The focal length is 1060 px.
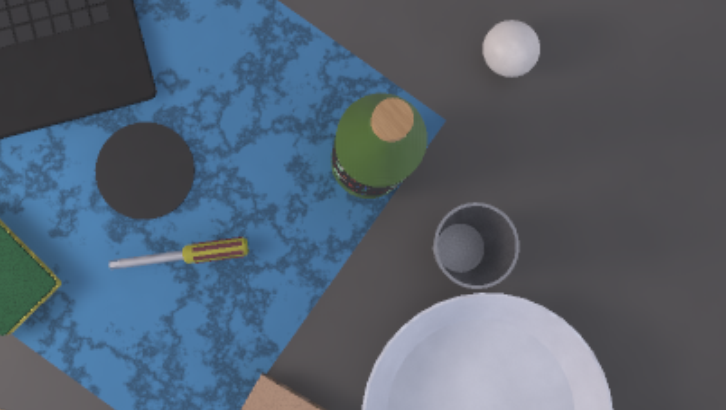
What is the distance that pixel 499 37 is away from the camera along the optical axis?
1.028 metres

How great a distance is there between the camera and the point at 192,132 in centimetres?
105.6

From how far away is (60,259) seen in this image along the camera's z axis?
1.042 m

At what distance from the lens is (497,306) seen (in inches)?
40.68

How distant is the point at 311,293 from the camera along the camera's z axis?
1.053 m

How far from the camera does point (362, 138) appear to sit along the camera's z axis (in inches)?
32.84

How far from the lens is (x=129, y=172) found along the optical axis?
104.6 centimetres

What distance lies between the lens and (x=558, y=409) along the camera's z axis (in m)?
1.055
